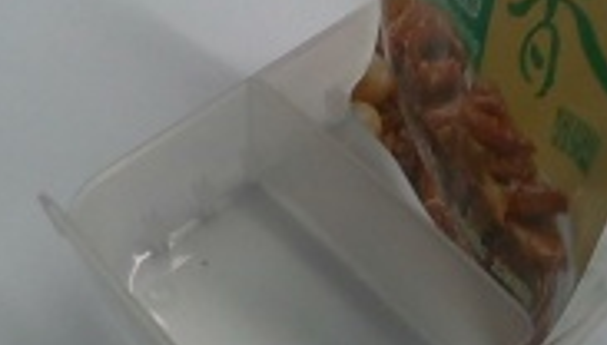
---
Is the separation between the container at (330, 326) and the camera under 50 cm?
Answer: yes
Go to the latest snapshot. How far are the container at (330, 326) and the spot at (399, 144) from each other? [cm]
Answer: about 8.4 cm
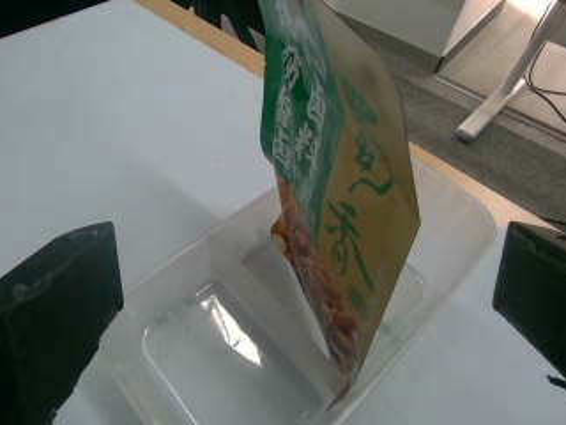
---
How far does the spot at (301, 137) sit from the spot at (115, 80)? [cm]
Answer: about 34.5 cm
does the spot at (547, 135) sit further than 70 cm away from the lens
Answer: yes
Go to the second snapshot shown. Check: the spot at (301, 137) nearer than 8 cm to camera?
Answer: no
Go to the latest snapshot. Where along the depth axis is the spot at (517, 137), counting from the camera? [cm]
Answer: about 144.6 cm
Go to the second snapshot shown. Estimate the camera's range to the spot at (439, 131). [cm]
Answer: about 142.8 cm
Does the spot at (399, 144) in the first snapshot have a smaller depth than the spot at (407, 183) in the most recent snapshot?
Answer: no
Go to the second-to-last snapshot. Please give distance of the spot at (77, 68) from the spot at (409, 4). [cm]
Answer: about 17.7 cm
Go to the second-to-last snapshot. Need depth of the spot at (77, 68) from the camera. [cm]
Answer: about 34.7 cm
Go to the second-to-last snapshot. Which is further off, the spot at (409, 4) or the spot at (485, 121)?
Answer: the spot at (409, 4)
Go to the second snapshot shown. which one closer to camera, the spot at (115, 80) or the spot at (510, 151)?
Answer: the spot at (115, 80)
